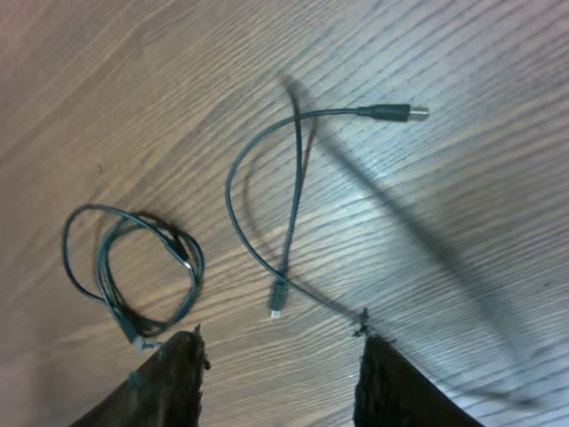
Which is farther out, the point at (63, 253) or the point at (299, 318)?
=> the point at (63, 253)
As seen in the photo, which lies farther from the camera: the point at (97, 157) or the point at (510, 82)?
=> the point at (97, 157)
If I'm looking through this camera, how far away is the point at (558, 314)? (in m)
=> approximately 0.269 m
